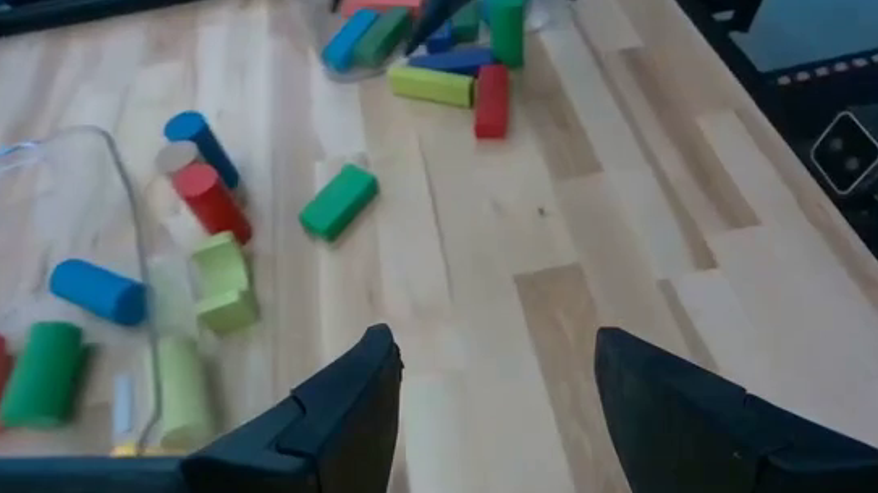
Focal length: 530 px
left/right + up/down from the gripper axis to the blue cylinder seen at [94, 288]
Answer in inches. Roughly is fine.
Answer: left: 10, down: 3
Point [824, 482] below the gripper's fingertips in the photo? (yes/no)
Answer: yes
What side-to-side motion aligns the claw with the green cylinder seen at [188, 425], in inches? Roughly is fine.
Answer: left: 6
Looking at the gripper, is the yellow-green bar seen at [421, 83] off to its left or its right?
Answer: left
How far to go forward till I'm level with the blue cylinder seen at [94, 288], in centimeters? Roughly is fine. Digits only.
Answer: 22
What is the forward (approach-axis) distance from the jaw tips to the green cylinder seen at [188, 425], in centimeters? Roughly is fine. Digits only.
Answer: 14
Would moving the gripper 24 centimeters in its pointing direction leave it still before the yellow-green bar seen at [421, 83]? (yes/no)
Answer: yes
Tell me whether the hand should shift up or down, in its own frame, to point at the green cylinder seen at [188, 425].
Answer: down
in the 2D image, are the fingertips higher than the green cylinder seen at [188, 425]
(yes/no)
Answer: yes
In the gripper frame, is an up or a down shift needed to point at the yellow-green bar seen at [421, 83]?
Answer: up
